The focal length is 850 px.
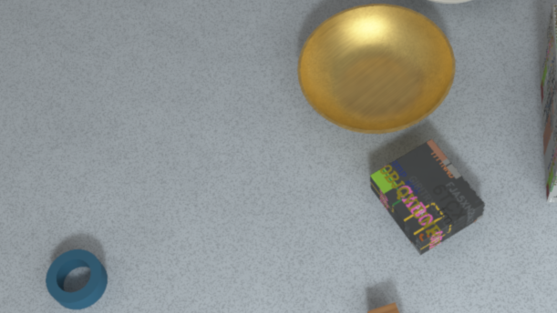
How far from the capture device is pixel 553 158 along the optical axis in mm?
733

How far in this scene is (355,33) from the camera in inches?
34.04

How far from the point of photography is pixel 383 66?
857 mm

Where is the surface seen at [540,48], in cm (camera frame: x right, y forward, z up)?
(26.5, 84.8, 10.9)

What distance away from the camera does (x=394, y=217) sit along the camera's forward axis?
77.2 cm

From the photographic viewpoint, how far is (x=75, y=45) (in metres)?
0.926

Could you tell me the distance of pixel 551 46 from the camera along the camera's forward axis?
0.760 meters

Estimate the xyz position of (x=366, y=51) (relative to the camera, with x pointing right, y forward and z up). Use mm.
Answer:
(90, 867, 108)

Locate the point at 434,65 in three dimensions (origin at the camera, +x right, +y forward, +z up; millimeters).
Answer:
(155, 834, 91)

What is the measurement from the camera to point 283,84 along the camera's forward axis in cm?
86.7

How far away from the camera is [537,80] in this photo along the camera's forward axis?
2.725ft

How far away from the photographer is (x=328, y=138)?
0.829 meters
